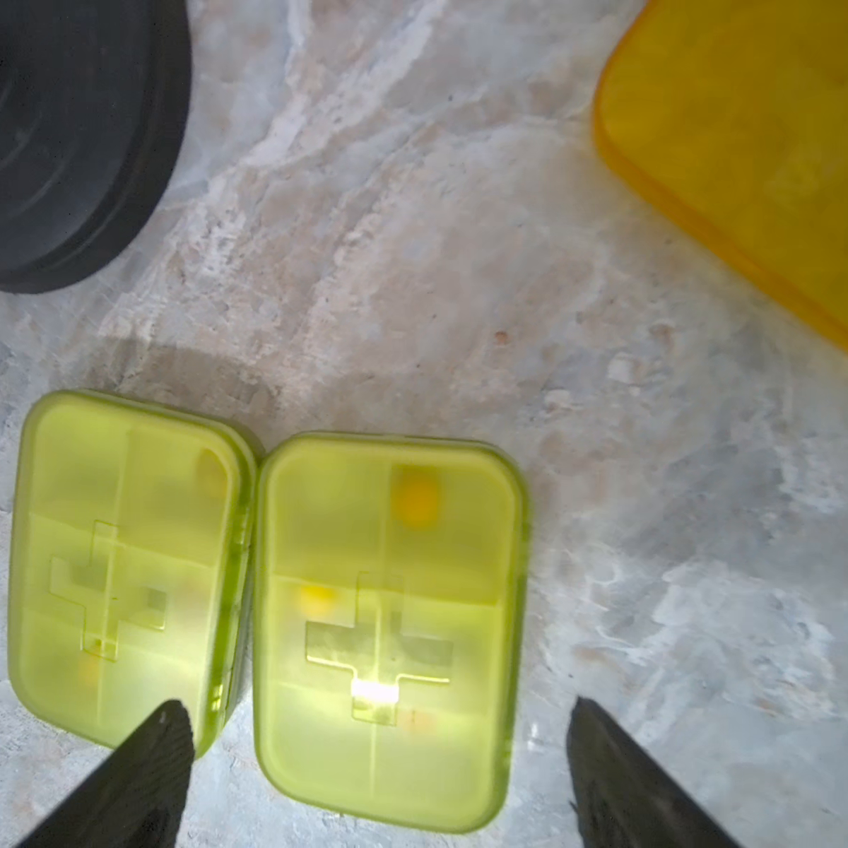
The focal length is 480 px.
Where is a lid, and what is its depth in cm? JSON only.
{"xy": [393, 522], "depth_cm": 12.0}
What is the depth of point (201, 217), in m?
0.14
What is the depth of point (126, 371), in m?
0.15
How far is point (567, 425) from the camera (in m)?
0.13
